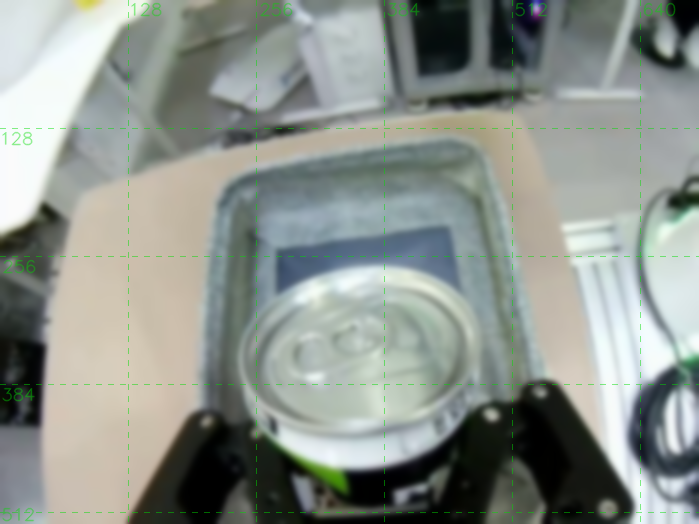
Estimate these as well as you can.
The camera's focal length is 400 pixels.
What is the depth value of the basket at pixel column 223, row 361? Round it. 28 cm
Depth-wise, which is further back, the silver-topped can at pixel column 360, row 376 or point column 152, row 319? point column 152, row 319
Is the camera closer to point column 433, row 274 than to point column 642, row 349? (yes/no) yes
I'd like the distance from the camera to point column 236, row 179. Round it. 32 cm
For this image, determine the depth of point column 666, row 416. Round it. 34 cm
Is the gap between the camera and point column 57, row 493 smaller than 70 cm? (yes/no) yes
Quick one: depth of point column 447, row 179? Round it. 33 cm
